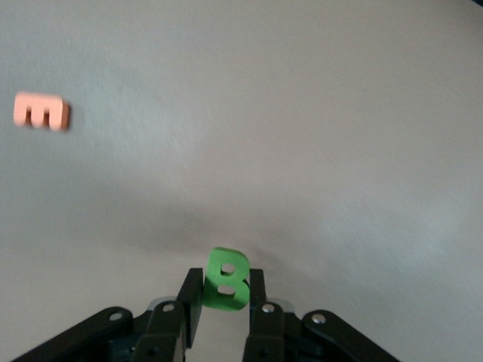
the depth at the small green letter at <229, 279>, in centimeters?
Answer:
The small green letter at <229, 279> sits about 14.7 centimeters away.
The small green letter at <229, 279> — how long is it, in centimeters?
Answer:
I'd put the small green letter at <229, 279> at 3.1 centimeters.
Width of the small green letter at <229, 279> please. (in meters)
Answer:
0.021 meters
